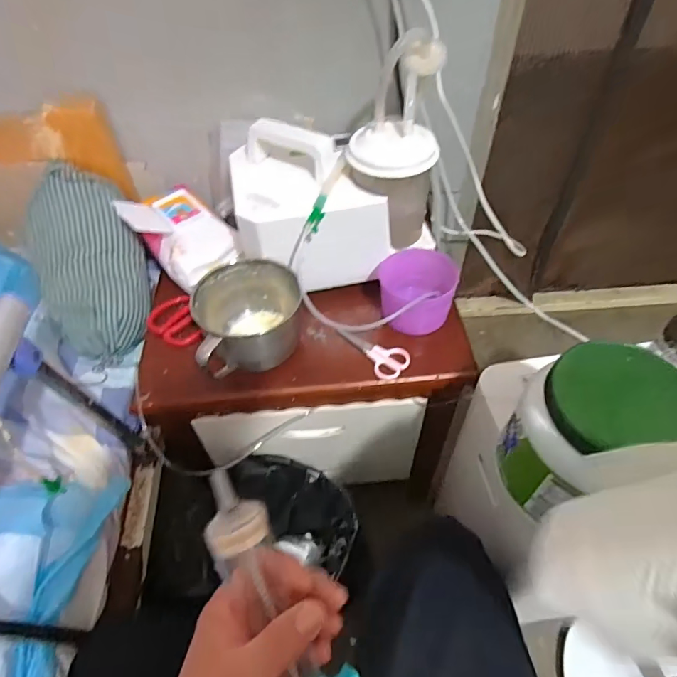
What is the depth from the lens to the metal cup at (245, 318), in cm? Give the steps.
Opposite edges: (247, 259), (247, 371)
Actual size across the line of sight ≈ 15.2 cm
Size in pixels = 371 − 259 = 112 px
Focal length ≈ 460 px
Distance from the camera = focal length × actual size ÷ size in pixels = 460 × 15.2 ÷ 112 = 62.4 cm
